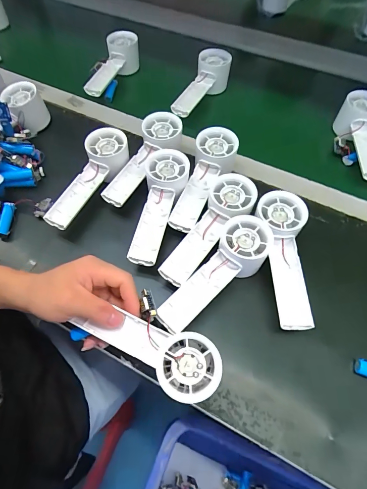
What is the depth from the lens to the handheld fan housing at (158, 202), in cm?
40.0
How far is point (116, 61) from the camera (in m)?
0.549
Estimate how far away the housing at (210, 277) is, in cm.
36.1
